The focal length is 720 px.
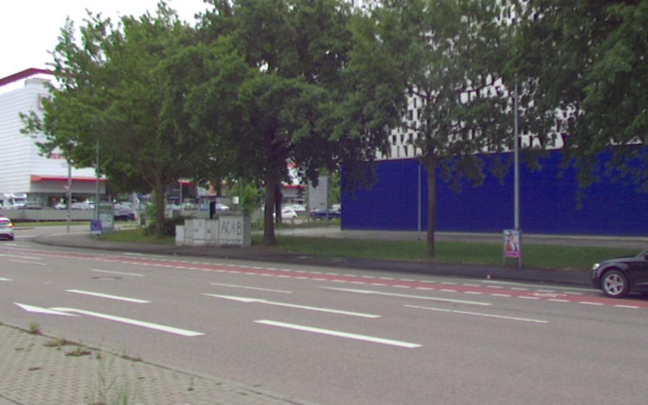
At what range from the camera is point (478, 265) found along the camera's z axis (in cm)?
2585

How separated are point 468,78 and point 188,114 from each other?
12485mm

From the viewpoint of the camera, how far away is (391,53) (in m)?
26.7

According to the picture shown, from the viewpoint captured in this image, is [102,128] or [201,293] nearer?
[201,293]

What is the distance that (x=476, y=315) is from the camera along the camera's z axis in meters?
11.9

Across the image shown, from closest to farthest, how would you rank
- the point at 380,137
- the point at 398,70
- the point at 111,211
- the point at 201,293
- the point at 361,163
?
the point at 201,293, the point at 398,70, the point at 380,137, the point at 361,163, the point at 111,211

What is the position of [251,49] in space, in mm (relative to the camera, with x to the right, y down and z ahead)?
(-3324, -6911, 33544)

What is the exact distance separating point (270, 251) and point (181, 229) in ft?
24.4

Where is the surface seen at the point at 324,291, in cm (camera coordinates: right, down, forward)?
(2, 194, 1613)

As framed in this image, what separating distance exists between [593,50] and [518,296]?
30.5 ft

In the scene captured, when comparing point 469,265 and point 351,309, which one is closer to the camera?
point 351,309

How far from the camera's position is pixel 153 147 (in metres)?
40.5

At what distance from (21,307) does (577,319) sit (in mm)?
9032

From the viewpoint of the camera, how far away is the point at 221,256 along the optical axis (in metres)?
32.6

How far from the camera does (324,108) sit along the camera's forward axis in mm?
27970

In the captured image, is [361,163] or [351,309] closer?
[351,309]

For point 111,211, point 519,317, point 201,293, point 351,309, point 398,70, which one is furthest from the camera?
point 111,211

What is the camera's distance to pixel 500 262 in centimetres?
2608

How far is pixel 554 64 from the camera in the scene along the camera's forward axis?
67.5 feet

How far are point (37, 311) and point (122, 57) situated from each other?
34052 millimetres

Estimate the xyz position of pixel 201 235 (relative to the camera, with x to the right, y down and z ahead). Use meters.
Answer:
(-6.32, 1.67, 38.15)

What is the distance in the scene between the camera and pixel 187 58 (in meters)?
30.4

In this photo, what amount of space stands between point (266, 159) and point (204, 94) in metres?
5.62
